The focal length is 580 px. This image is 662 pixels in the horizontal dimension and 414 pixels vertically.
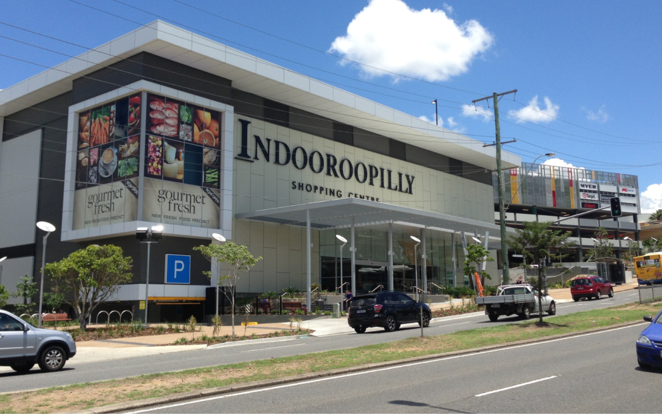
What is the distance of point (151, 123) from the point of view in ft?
113

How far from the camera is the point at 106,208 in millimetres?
34844

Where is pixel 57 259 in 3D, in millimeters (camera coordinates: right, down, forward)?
(-17612, 3400, 37562)

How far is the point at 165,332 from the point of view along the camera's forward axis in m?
27.2

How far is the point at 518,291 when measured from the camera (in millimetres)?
26906

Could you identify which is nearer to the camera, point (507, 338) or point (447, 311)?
point (507, 338)

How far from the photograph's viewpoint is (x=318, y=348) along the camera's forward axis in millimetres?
17797

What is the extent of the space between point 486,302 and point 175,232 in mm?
18529

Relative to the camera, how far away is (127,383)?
11.4 metres

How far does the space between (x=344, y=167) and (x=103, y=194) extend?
19.8 meters

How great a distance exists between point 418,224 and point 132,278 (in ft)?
73.8

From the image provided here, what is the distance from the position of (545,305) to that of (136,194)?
22743 millimetres

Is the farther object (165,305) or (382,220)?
(382,220)

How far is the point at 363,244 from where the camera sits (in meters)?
47.7

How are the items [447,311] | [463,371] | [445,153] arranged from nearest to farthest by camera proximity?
1. [463,371]
2. [447,311]
3. [445,153]

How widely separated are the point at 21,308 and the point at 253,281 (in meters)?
14.4

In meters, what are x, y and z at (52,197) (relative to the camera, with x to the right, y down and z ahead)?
(-18.98, -0.63, 39.69)

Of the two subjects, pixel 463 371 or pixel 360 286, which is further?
pixel 360 286

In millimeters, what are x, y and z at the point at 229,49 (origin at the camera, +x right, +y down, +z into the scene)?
(-6461, -10033, 37094)

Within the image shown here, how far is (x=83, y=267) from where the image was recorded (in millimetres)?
26953

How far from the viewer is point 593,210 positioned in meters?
33.7

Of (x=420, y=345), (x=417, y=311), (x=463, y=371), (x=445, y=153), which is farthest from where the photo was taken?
(x=445, y=153)

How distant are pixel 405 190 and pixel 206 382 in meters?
44.1
